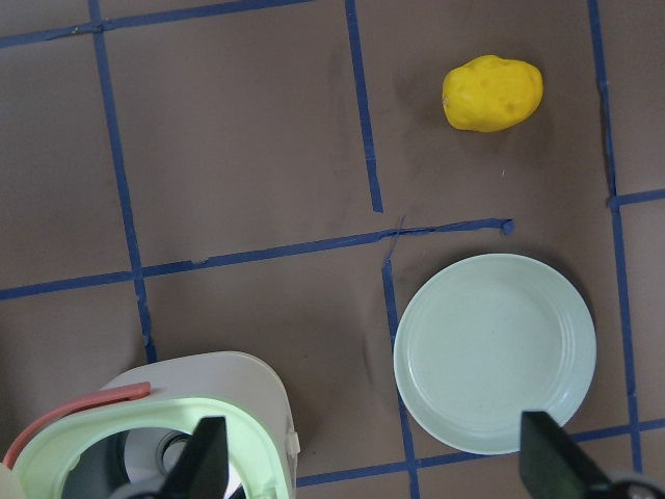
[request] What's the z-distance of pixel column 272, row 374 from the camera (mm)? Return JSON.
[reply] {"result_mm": 449}
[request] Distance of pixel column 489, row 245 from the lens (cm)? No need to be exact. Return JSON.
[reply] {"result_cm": 48}
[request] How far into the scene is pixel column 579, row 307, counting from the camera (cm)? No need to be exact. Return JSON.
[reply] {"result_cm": 47}
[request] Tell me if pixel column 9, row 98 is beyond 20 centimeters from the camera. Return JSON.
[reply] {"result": true}
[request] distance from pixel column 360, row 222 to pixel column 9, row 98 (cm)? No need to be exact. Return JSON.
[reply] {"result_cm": 36}
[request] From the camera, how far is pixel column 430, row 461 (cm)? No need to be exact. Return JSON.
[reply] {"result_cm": 50}
